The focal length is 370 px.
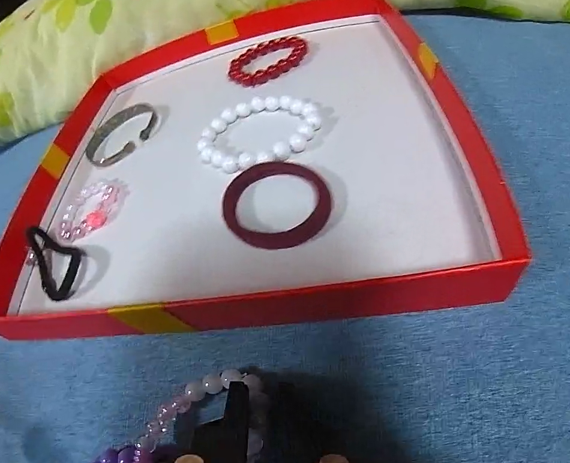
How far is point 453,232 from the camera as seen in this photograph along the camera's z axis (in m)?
0.142

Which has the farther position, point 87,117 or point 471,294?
point 87,117

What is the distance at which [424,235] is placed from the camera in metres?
0.144

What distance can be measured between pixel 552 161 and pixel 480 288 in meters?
0.106

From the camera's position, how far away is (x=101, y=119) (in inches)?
11.58

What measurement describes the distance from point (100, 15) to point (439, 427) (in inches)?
15.41

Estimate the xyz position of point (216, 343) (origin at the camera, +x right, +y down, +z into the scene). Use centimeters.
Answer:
(-2.7, 4.4, 14.0)

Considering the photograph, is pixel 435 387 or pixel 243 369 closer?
pixel 435 387

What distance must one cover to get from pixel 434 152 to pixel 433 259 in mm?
62

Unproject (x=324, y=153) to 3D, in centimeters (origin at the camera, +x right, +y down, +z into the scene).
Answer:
(2.0, -4.0, 18.4)

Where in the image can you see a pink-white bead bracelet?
(188,401)

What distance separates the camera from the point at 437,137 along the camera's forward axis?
0.175 m

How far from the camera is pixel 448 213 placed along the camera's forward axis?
5.81 inches

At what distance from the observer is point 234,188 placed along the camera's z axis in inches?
6.95

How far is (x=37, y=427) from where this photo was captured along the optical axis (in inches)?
5.30

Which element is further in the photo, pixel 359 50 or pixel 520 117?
pixel 359 50

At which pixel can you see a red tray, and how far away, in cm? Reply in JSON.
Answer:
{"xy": [309, 307], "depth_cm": 12.4}

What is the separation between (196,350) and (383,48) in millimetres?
235

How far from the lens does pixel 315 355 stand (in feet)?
0.419
